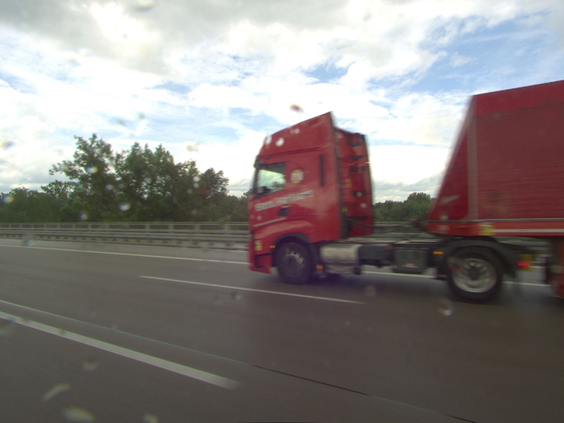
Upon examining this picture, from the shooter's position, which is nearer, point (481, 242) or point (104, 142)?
point (481, 242)

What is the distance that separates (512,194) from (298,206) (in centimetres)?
418

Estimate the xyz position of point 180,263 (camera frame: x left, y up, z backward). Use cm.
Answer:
(360, -177, -1220)

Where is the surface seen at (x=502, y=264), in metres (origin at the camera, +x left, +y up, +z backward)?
(-3.98, -0.93, -6.28)

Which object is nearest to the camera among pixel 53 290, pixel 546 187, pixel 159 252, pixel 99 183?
pixel 546 187

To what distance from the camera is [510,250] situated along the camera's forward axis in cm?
603

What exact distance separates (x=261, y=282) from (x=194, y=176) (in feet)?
143

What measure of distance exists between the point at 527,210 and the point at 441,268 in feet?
5.67

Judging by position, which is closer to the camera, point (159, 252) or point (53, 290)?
point (53, 290)

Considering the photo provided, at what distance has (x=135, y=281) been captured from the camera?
339 inches

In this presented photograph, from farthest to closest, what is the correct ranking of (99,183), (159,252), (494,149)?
1. (99,183)
2. (159,252)
3. (494,149)

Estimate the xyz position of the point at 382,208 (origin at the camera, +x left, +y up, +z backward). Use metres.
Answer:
(-2.78, 0.09, -9.65)

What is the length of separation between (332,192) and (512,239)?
344 centimetres

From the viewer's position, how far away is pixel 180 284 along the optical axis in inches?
321

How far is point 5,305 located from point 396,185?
9054 mm

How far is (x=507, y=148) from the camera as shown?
6.13 metres

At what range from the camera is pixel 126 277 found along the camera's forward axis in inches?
354

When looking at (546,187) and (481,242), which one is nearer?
(546,187)

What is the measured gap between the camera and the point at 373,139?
968 centimetres

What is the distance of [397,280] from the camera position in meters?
9.04

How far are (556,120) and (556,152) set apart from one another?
520 millimetres

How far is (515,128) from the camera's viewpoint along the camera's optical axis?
6.07m

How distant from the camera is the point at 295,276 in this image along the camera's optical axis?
9.44 meters
